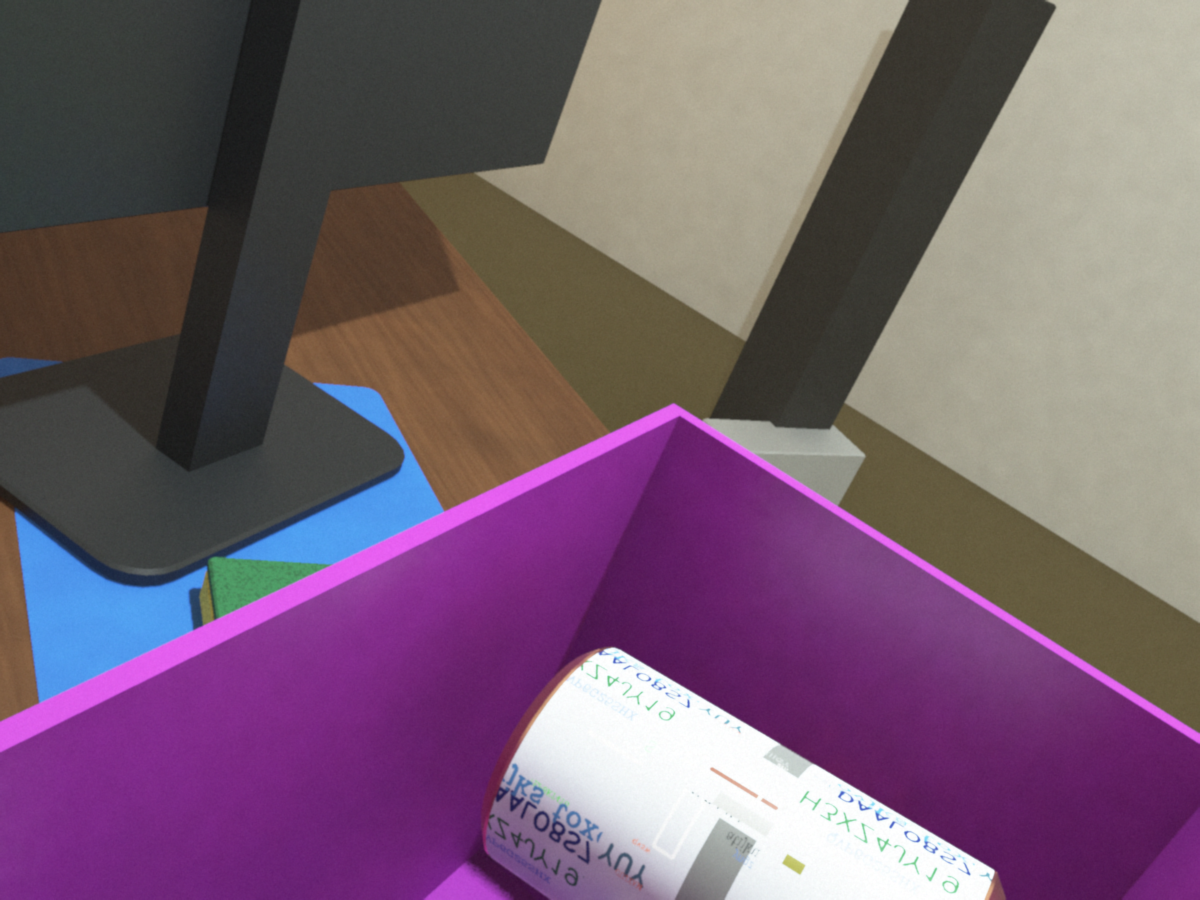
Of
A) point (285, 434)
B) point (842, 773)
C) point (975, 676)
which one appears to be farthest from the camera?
point (285, 434)

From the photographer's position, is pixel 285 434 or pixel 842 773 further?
pixel 285 434

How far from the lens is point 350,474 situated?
26.30 inches

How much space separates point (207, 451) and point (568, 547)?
1.067 feet

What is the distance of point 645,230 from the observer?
392.9 cm

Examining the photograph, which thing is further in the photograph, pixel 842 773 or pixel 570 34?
pixel 570 34

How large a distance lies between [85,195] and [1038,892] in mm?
449

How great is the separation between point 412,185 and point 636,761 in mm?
3802

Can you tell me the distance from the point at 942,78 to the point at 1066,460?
1384 millimetres

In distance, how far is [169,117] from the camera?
20.04 inches

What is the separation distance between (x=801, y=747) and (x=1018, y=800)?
0.070 m

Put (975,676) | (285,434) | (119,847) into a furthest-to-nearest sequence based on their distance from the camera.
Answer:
(285,434)
(975,676)
(119,847)

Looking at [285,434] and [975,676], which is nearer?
[975,676]

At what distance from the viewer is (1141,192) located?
121.39 inches

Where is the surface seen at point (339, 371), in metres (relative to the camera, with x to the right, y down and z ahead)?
(-0.176, -0.053, 0.786)

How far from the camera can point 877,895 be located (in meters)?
0.267

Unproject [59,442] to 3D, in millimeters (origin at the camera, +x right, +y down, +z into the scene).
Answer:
(-277, -4, 597)

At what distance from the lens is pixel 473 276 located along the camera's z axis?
3.320 feet

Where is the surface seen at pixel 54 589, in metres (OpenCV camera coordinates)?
(-0.245, 0.063, 0.524)

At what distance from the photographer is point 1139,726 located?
1.094 feet

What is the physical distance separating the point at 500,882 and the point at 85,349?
1.380ft

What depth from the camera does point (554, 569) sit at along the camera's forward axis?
1.194 ft

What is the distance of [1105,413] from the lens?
10.672 ft
